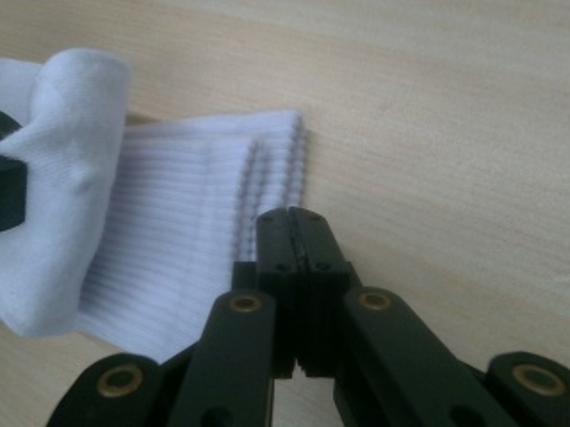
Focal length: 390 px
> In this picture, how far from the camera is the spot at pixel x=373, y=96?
121 millimeters
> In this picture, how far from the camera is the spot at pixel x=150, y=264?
121 millimeters
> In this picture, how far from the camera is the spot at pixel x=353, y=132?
122 millimeters
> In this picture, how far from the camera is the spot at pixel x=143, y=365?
55 millimeters
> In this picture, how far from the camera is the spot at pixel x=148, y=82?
146 millimeters
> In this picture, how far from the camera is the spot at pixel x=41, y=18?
167 millimeters
